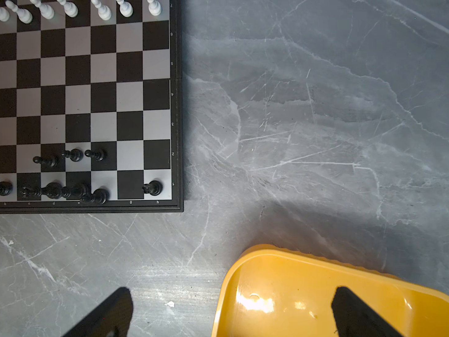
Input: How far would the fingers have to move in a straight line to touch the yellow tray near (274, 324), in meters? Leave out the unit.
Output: 0.22
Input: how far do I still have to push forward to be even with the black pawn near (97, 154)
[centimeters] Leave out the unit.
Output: 19
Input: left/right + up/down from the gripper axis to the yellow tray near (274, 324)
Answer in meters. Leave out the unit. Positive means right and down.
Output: 0.06, 0.19
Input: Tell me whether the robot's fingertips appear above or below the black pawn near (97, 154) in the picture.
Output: below
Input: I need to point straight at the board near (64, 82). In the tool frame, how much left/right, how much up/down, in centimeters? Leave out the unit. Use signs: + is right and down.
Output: -22, -7
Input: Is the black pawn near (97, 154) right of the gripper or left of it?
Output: left
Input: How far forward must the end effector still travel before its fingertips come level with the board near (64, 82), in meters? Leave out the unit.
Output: 0.24
